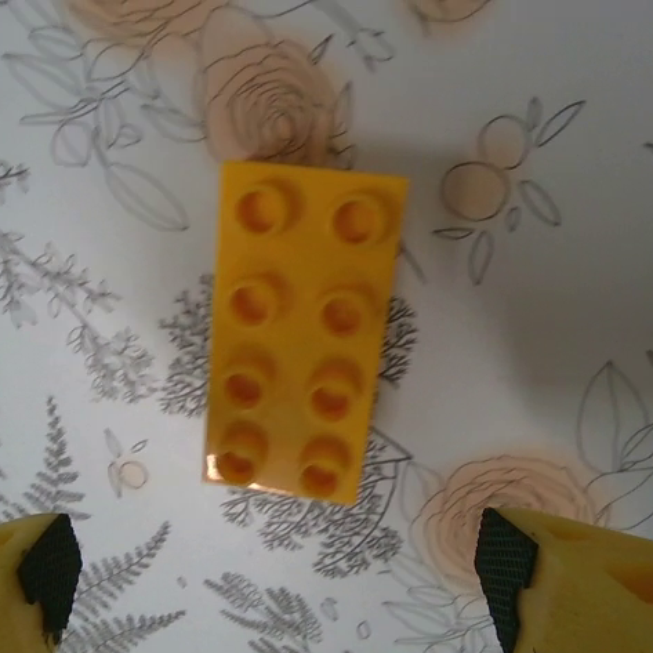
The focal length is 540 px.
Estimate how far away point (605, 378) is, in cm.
11.2
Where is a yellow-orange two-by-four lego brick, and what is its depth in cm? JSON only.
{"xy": [303, 325], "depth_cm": 9.6}
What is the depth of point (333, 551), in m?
0.133
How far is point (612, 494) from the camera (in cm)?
11.9
